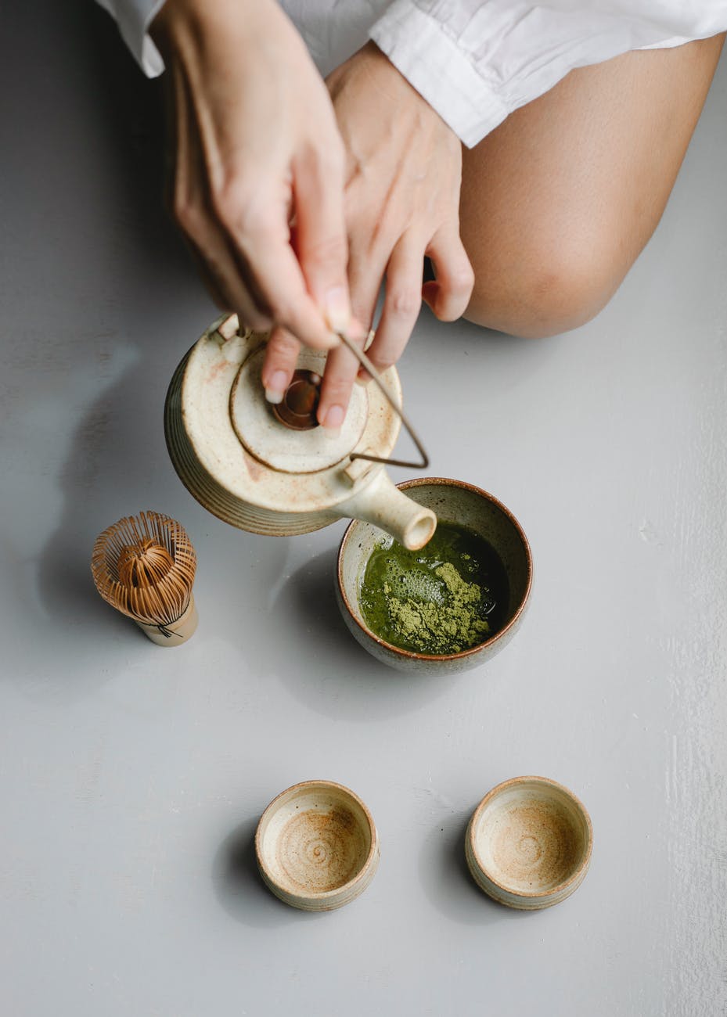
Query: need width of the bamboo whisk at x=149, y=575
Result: 62 mm
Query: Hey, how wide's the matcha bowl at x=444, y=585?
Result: 120 mm
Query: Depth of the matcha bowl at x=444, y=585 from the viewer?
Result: 937 mm
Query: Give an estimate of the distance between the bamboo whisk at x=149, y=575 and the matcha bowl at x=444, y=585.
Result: 191 mm
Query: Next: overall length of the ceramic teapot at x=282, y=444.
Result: 162 mm
